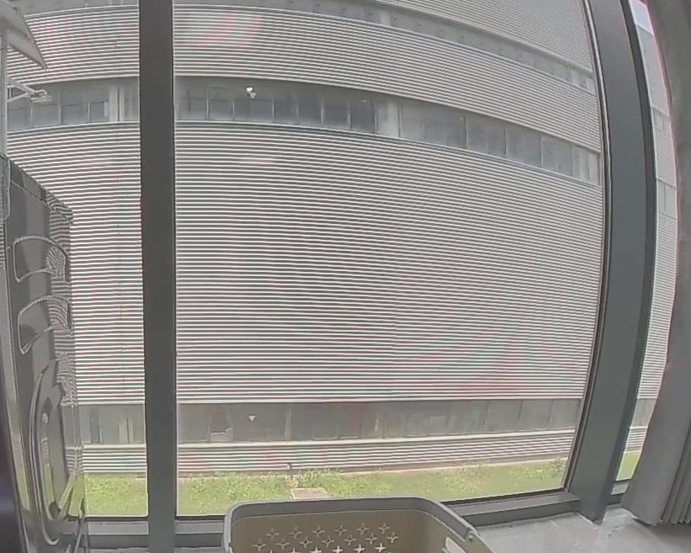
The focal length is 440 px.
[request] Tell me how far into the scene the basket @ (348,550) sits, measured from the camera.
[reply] 26.3 in
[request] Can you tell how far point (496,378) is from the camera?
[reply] 55.0 in
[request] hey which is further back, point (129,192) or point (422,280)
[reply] point (422,280)
